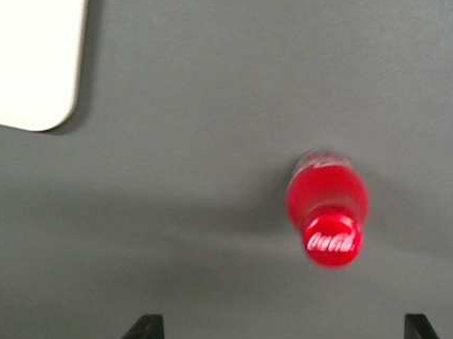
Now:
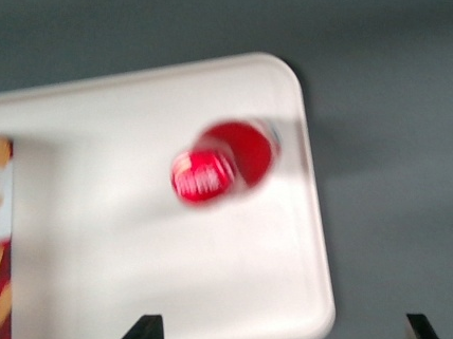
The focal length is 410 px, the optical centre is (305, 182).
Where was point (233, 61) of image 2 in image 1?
out of view
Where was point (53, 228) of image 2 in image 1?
out of view
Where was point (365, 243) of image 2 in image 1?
[129, 62]
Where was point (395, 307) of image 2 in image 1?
[140, 147]
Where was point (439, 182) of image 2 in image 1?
[229, 23]
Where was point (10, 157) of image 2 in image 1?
out of view
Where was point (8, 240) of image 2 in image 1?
out of view
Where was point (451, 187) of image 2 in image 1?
[240, 33]
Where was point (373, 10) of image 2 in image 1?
out of view
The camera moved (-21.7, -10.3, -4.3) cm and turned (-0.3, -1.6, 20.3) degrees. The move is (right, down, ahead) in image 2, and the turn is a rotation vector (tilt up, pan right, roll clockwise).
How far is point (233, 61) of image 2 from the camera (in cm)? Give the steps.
Match in image 1: out of view, so can't triangulate
Depth by eye ≈ 36.0 cm
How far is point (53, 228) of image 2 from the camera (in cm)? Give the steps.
Match in image 1: out of view, so can't triangulate
Depth by eye ≈ 37.4 cm
